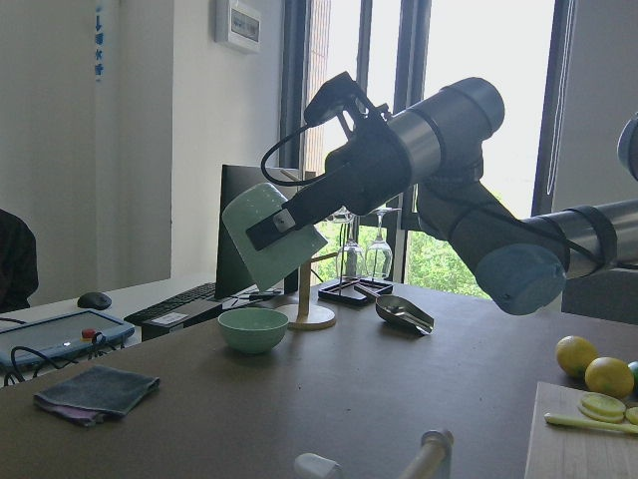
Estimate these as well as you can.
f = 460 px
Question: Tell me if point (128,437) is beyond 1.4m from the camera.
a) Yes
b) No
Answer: b)

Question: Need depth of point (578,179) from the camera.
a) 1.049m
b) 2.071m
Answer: b)

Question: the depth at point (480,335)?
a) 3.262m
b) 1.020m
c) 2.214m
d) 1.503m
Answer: b)

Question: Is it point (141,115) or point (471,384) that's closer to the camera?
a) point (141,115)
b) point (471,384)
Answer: b)

